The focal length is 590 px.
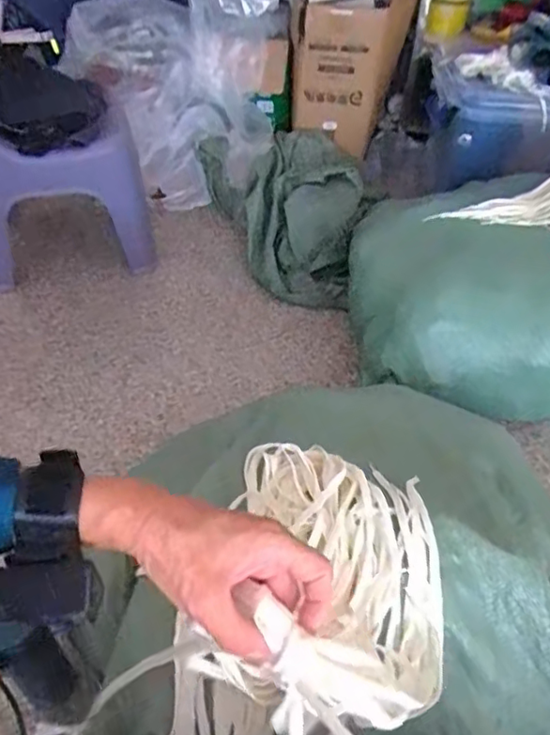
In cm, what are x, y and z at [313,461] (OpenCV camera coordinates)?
(3.9, 9.6, 60.3)

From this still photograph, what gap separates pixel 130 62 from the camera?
1.57 metres

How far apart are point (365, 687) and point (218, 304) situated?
1.09 metres

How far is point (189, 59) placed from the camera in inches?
61.90

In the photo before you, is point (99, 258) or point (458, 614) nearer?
point (458, 614)

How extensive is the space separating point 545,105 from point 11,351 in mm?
1294

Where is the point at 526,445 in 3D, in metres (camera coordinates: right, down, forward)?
(0.479, 0.148, 1.120)

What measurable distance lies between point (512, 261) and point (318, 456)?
654 mm

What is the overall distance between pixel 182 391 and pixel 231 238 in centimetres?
54.6

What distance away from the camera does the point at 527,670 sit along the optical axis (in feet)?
1.76

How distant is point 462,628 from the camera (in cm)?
53.9

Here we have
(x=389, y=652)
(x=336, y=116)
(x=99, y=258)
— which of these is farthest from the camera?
(x=336, y=116)

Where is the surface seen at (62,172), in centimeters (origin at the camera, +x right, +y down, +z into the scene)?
(-45.8, -42.0, 126.4)

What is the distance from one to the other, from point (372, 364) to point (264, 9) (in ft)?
3.81

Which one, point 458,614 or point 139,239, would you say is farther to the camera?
point 139,239

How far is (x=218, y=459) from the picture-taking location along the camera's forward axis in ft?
2.04

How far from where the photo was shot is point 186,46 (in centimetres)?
155.5

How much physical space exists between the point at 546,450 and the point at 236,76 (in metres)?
1.28

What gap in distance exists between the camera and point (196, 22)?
5.281ft

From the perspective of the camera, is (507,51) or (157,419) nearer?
(157,419)

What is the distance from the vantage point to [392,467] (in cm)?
66.9

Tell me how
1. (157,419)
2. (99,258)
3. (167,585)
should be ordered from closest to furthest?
(167,585) < (157,419) < (99,258)

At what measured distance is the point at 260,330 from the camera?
1.32 m
